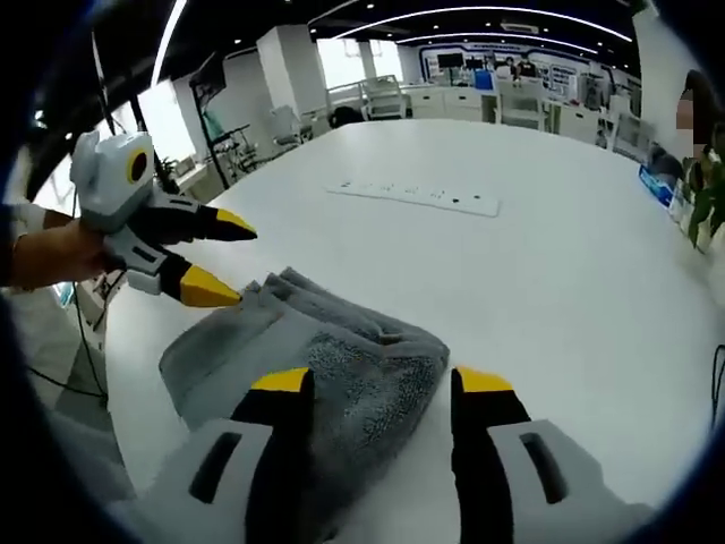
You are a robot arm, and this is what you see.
How far away does the spot at pixel (332, 113) sit from the point where this was shot?
a) 0.5 m
b) 1.4 m
c) 0.8 m
d) 2.3 m
=> d
Please determine how far apart the spot at pixel (352, 92) and the spot at pixel (514, 220) are.
a) 0.9 m
b) 1.6 m
c) 3.0 m
d) 0.5 m
=> c
For the log: distance between the spot at pixel (361, 105) and the spot at pixel (384, 91)?
a) 0.2 m
b) 0.3 m
=> b
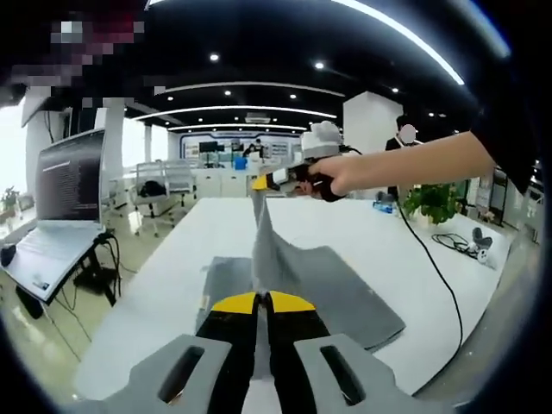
How far away does the spot at pixel (375, 107) sit from the point where this was shot?
a) 0.7 m
b) 1.4 m
c) 2.9 m
d) 0.3 m
=> c
Please determine how far apart the spot at pixel (414, 264) and the spot at pixel (405, 211) are.
a) 0.8 m
b) 0.5 m
=> b
For the log: distance between the spot at pixel (364, 262) and the spot at pixel (369, 128)?
a) 1.7 m
b) 0.8 m
c) 3.5 m
=> c
